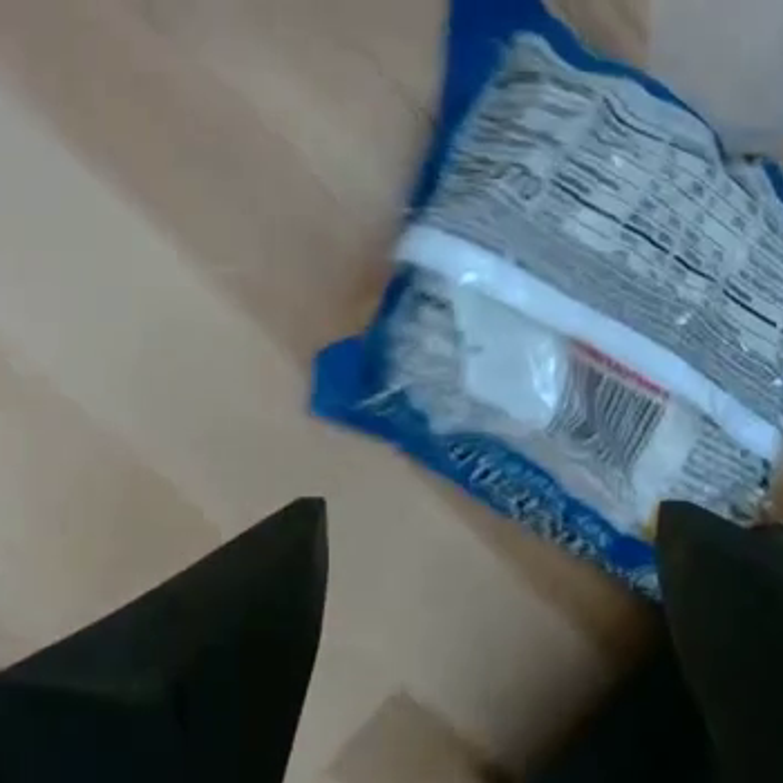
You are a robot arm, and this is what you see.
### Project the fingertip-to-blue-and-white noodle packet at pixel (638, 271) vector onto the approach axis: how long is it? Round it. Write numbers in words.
seven centimetres

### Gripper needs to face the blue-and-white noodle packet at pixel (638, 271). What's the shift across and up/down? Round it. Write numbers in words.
right four centimetres, up three centimetres

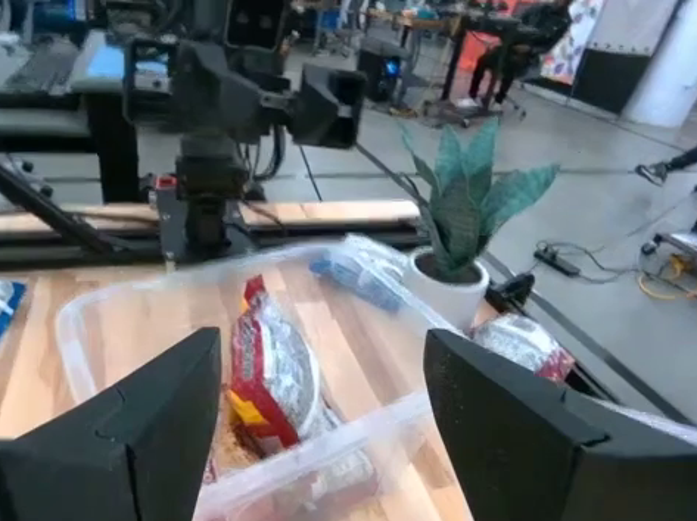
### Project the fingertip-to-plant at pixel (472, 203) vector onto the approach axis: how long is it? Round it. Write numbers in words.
forty centimetres

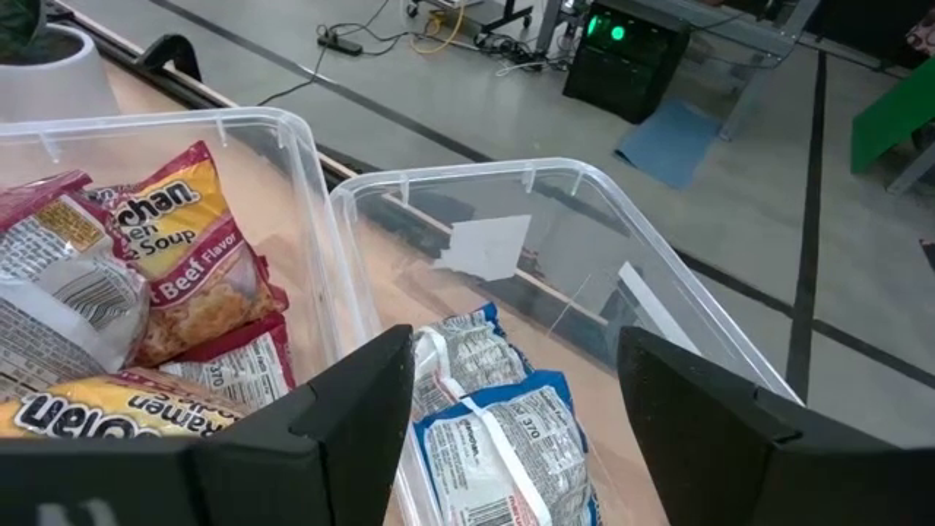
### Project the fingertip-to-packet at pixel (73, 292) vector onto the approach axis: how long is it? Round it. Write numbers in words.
nine centimetres

